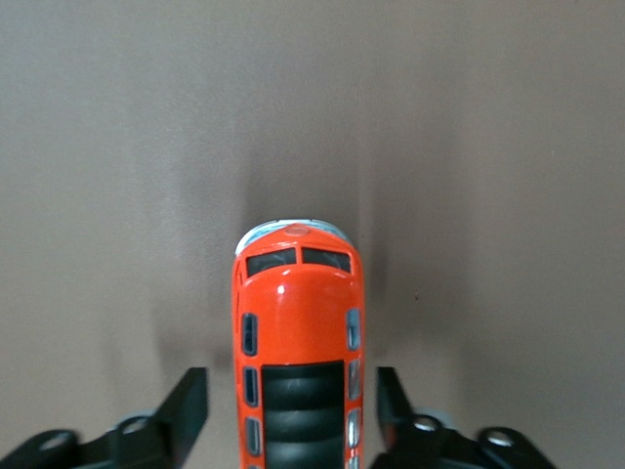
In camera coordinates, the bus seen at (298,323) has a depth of 0.122 metres.
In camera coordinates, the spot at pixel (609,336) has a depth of 0.193 metres.
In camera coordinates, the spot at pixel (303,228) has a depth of 0.141 metres.
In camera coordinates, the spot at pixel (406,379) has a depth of 0.186 metres.
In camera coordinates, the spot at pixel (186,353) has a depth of 0.174 metres.
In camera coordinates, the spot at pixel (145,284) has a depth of 0.168 metres.
